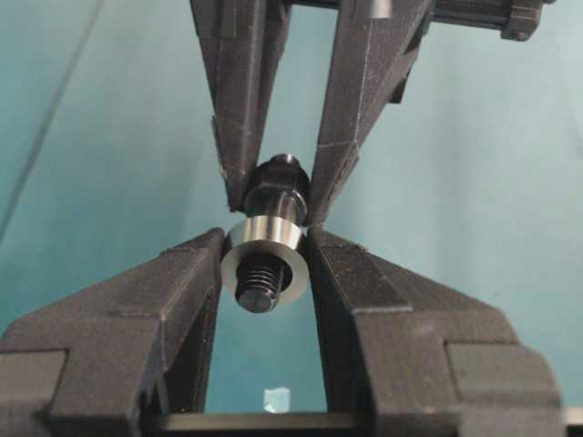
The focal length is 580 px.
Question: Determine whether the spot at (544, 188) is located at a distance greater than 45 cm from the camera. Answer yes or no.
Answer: No.

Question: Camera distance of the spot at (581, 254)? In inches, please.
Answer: Approx. 10.0 in.

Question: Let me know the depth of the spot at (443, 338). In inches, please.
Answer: Approx. 2.9 in.

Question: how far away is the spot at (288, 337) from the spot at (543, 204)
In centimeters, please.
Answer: Approx. 13.8 cm.

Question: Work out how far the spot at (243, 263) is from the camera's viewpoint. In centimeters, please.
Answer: Approx. 13.9 cm.

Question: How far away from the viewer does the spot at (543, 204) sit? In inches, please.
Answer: Approx. 10.5 in.

